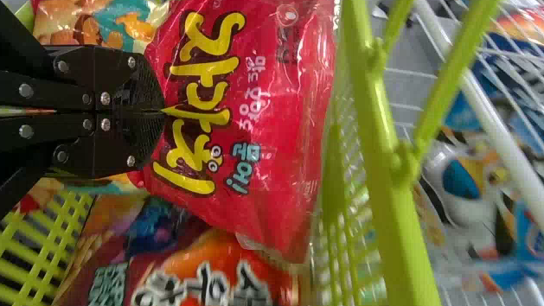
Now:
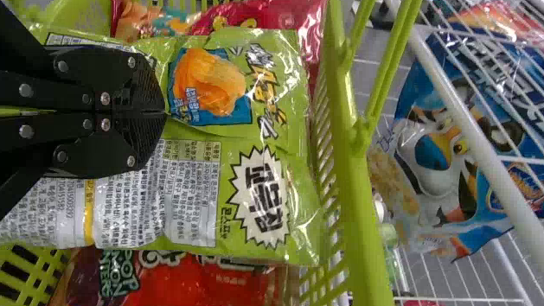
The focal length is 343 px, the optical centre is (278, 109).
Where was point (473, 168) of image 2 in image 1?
[511, 202]
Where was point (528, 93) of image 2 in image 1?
out of view
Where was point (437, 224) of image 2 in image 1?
[466, 259]
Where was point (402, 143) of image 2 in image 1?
[428, 167]
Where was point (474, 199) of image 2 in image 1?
[511, 236]
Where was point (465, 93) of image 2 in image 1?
[502, 115]
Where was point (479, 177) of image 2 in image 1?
[518, 213]
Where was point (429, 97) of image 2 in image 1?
[461, 116]
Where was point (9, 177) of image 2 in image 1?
on the gripper
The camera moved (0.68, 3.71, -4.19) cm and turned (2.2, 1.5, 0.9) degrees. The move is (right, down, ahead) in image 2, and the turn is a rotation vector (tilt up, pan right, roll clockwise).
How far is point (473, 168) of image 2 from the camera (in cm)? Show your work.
Same point in image 1: (511, 202)
Lens distortion: small
Without the rotation = (511, 202) rotated by (-2.2, -1.5, -0.9) degrees = (502, 211)
Disparity in y = 211 - 168 = 43 px
Pixels from centre = 211 - 109 = 102 px
Depth = (focal length * move down - pixels from centre * move ahead) / disparity = (343 * 3.71 - 102 * (-4.19)) / 43 = (1272.53 - (-427.38)) / 43 = 1699.91 / 43 = 39.5 cm
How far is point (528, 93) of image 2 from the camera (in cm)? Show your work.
Same point in image 1: out of view, so can't triangulate
Depth by eye ≈ 36.6 cm
